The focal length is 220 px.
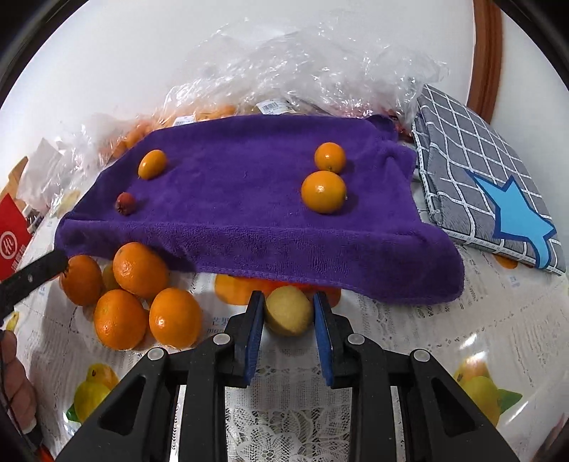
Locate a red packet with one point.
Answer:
(11, 231)

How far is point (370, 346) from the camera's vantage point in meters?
0.074

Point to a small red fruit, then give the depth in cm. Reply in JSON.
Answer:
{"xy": [125, 203], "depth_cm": 17.9}

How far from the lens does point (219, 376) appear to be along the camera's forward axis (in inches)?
2.45

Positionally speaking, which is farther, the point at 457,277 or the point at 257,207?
the point at 257,207

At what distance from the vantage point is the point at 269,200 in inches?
7.34

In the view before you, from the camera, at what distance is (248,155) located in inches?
9.56

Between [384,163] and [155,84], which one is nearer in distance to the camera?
[384,163]

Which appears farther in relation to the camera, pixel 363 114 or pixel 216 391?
pixel 363 114

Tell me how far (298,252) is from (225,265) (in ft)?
0.165

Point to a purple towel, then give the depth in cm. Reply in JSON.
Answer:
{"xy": [249, 199], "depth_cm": 18.9}

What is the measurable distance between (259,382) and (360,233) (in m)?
0.097

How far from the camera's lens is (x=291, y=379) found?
0.100 meters

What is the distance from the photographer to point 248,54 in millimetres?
280

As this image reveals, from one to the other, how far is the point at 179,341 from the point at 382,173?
0.646ft

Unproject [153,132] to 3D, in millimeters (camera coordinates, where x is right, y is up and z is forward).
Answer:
(-211, 171, 266)

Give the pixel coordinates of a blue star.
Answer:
[491, 185]

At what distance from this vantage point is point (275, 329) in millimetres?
108

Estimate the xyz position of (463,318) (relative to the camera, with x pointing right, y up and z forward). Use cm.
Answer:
(12.2, -5.4, 10.9)

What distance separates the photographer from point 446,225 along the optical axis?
141 mm

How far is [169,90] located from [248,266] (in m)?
0.412

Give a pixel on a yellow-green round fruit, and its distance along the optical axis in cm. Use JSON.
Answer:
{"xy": [288, 311], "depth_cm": 10.5}
